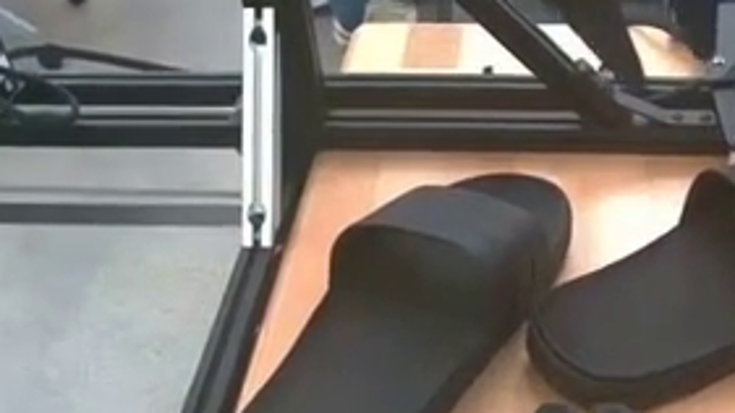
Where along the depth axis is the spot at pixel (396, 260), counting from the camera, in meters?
0.446 m
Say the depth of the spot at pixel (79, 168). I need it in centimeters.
211.0 cm
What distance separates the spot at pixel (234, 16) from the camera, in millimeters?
2538 mm
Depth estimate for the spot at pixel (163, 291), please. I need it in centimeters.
174.1 cm
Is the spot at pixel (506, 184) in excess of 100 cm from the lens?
nope
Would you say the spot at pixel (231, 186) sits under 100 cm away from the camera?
nope
